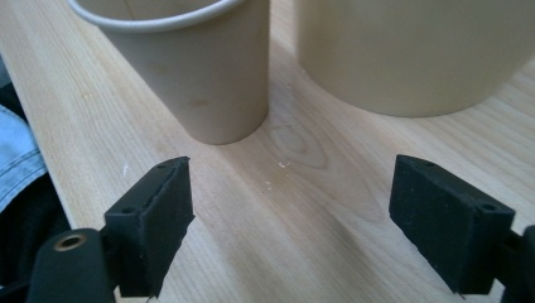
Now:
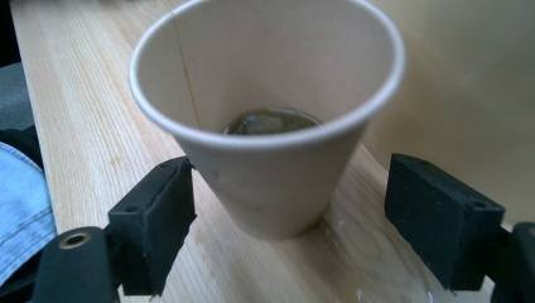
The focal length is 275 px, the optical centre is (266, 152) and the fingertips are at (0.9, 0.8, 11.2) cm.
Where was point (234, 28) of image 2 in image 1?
out of view
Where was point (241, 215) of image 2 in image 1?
[183, 116]
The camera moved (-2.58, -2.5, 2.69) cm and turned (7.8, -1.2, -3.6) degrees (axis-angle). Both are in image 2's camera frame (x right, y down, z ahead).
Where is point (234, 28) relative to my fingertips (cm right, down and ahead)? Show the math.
Same point in image 1: out of view, so can't triangulate
Depth: about 10.5 cm
Right of the camera = (x - centre x) * depth / focal length = (234 - 266) * 10.5 / 275 = -1.2 cm
Down from the camera = (y - centre y) * depth / focal length = (28 - 152) * 10.5 / 275 = -4.7 cm
From the fingertips = (right, down, depth) - fingertips = (-1.2, -4.7, 10.5) - (0.9, 0.8, 11.2) = (-2.1, -5.5, -0.7) cm
Between the fingers? no
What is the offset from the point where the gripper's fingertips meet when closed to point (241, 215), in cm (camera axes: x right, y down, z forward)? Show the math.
Same point in image 1: (183, 116)
Lens distortion: small
With the camera's turn undone = (183, 116) rotated by (-7.8, 1.2, 3.6) degrees = (191, 149)
Shift in y = 149 - 215 = -66 px
Pixels from centre = 149 - 152 = -3 px
Depth = (focal length * move down - pixels from centre * move ahead) / shift = (275 * (-2.5) - (-3) * 2.69) / (-66) = (-687.5 - (-8.07)) / (-66) = -679.43 / (-66) = 10.3 cm
Right of the camera = (x - centre x) * depth / focal length = (241 - 266) * 10.3 / 275 = -0.9 cm
Down from the camera = (y - centre y) * depth / focal length = (215 - 152) * 10.3 / 275 = 2.4 cm
From the fingertips = (right, down, depth) - fingertips = (-0.9, 2.4, 10.3) - (0.9, 0.8, 11.2) = (-1.8, 1.6, -0.9) cm
Between the fingers? maybe
